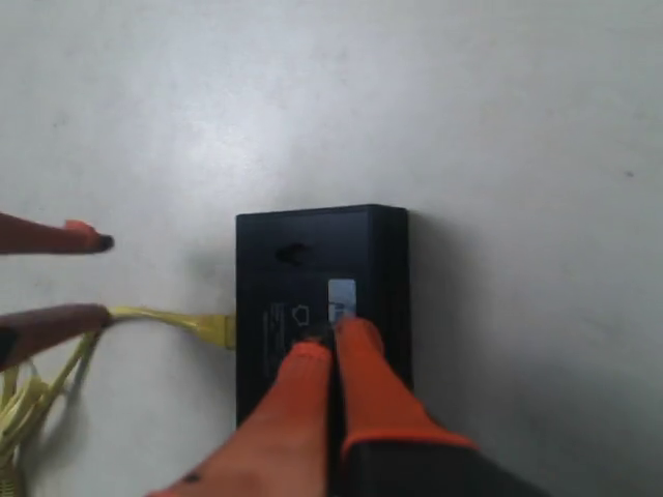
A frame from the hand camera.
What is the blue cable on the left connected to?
The cable is yellow; it runs to the black box.
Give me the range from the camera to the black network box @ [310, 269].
about 15.2 centimeters
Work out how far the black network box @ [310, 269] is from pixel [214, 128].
about 9.5 centimeters
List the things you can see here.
Black box, yellow cable, orange-red gripper fingers, pale surface
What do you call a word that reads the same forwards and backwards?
It is called a palindrome, such as "level".
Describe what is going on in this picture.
A black box lies on a pale, plain surface with a yellow cable running to its left side. Orange-red gripper fingers reach in from the bottom and the left, with one pair over the box and another near the cable.
